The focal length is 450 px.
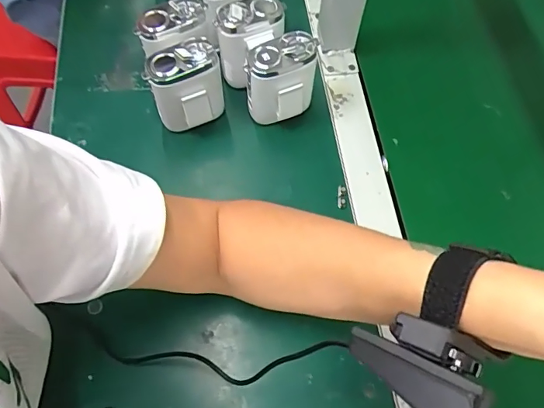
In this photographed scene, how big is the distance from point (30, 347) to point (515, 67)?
671mm

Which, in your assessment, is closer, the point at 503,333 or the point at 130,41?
the point at 503,333

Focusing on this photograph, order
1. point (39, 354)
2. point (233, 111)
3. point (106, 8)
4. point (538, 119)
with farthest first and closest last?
point (538, 119) > point (106, 8) > point (233, 111) > point (39, 354)

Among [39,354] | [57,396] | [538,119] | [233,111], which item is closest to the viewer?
[39,354]

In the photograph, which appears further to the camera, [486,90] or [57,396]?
[486,90]

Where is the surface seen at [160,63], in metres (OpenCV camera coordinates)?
(-0.104, -0.130, 0.417)

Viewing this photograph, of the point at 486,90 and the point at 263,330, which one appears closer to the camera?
the point at 263,330

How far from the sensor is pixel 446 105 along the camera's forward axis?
60.8 centimetres

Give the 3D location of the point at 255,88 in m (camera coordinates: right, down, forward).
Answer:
(-0.016, -0.111, 0.432)

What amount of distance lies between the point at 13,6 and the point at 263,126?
551mm

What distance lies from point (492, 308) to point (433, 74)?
1.414ft

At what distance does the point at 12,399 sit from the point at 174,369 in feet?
0.472

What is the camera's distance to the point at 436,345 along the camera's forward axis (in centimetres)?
20.8

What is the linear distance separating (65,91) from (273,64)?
256 millimetres

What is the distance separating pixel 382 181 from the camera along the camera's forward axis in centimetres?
45.5

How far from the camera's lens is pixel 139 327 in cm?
38.9

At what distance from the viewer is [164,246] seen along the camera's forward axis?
0.319 m

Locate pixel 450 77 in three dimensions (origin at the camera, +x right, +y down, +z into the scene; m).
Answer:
(0.230, -0.162, 0.579)

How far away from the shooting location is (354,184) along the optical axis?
45.4 centimetres

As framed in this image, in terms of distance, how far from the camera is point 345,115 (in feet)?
1.595

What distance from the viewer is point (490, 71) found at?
0.588 metres

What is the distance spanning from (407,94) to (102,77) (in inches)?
14.77

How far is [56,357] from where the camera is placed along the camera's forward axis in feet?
1.182
